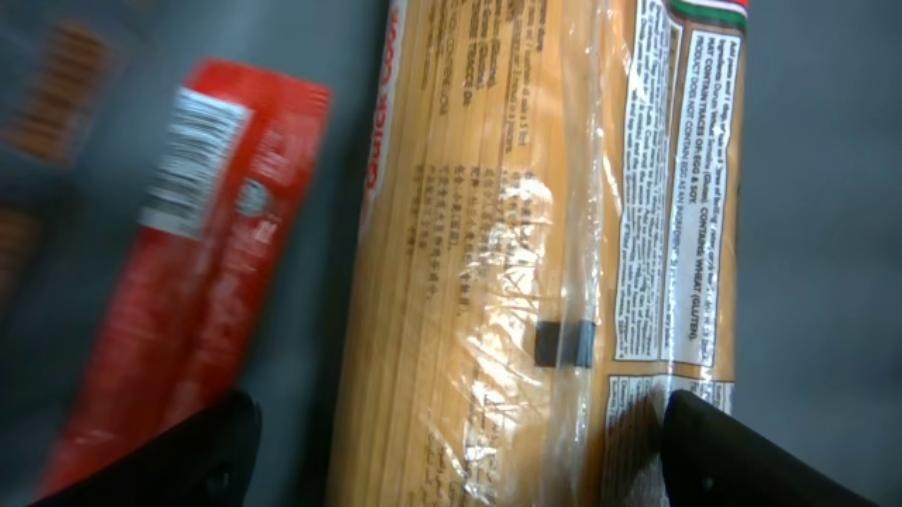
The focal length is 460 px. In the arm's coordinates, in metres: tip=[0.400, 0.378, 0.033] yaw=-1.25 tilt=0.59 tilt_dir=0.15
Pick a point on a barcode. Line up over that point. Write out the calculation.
Barcode: at (207, 120)
Where the gripper would land: (448, 417)
Error right in the image ≈ -0.055 m
Error up in the image ≈ 0.064 m
Image right, in the arm's axes = (cos(yaw), sin(yaw)) = (cos(-1.25), sin(-1.25)) = (0.315, -0.949)
Image up, in the arm's axes = (-sin(yaw), cos(yaw)) = (0.949, 0.315)
Move = error right * image right + error up * image up = -0.055 * (0.315, -0.949) + 0.064 * (0.949, 0.315) = (0.043, 0.072) m
Target = tip + move = (0.400, 0.378) + (0.043, 0.072) = (0.443, 0.450) m
Length of the move = sqrt(0.043^2 + 0.072^2) = 0.084 m
Already lined up (within 0.02 m)? 0.084 >= 0.02, so no
